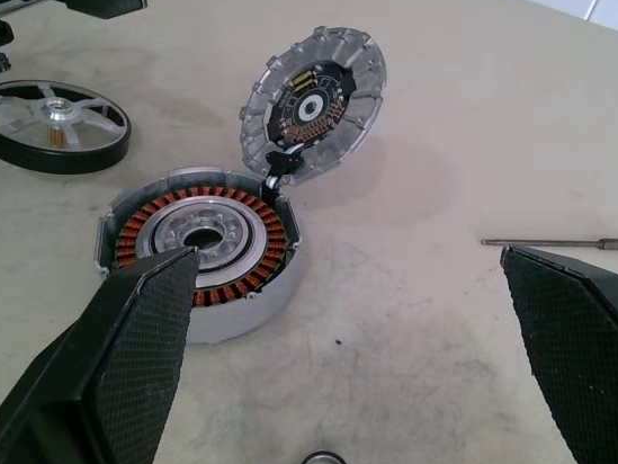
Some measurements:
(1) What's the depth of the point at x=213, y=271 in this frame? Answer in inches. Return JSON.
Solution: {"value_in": 7.1}
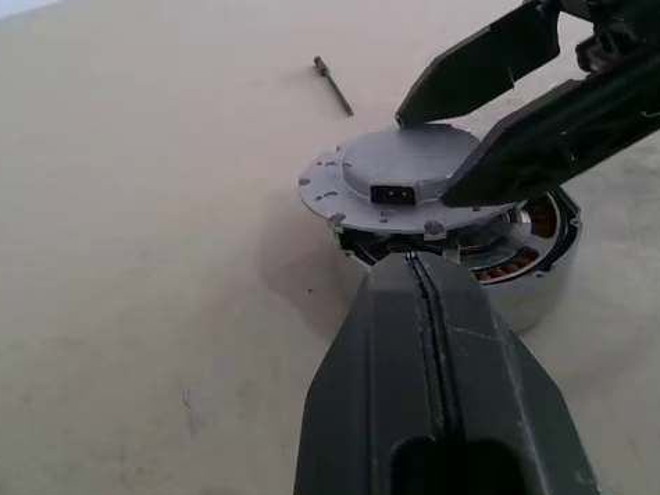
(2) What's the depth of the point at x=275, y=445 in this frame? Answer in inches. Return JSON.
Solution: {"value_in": 5.5}
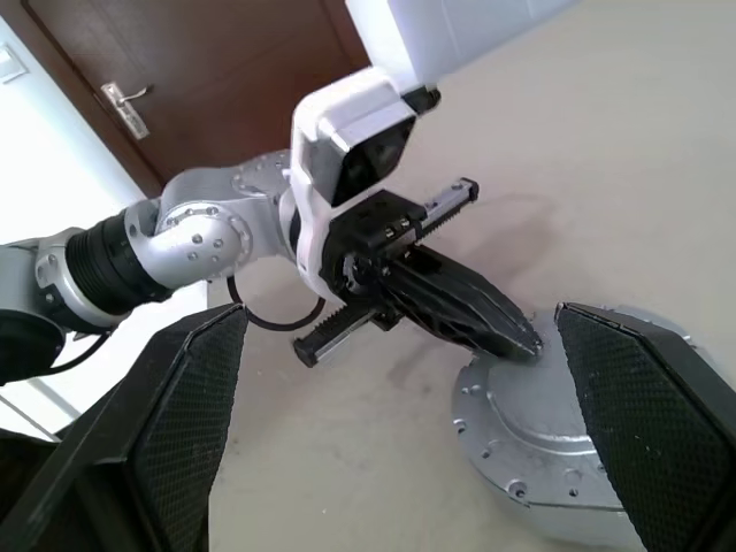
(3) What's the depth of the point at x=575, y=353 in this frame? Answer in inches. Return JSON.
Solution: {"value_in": 3.7}
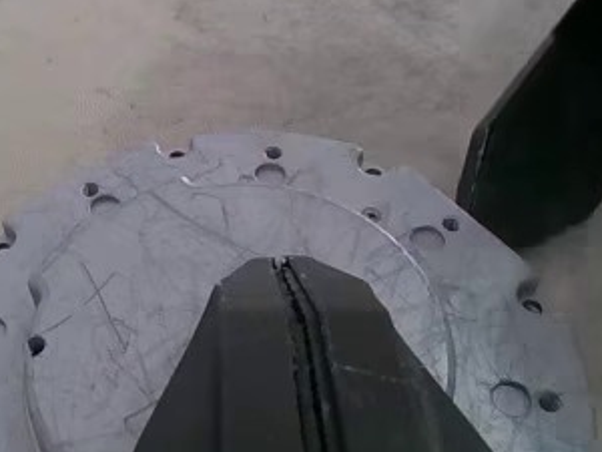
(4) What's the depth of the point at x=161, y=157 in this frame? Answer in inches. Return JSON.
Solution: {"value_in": 5.1}
